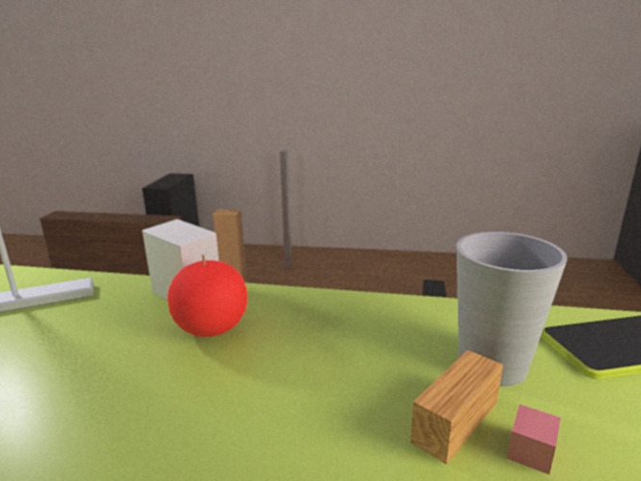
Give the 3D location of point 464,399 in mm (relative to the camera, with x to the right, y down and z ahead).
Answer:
(95, 106, 321)

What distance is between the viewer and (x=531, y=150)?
270.5 centimetres

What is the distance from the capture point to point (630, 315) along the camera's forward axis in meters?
0.488

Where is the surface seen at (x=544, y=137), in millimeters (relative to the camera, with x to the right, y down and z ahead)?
(1226, -566, 2673)

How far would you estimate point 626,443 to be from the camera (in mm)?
334

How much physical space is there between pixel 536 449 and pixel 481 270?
0.121 meters

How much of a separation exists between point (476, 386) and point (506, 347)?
2.11 inches

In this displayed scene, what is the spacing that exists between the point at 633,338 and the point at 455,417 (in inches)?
9.23

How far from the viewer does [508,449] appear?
0.317 metres

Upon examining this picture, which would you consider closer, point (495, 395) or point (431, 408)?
point (431, 408)

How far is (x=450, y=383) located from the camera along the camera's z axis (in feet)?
1.103

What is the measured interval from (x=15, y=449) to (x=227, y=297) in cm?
19.2

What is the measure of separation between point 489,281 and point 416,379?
10.6cm

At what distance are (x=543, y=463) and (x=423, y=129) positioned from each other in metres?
2.587

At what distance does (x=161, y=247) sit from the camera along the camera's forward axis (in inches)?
19.33

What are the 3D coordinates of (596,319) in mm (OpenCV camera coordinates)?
(271, 78, 482)

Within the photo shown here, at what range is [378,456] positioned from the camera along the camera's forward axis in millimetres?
321

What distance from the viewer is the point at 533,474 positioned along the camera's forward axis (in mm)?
309

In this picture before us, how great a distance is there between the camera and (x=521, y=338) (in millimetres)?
365
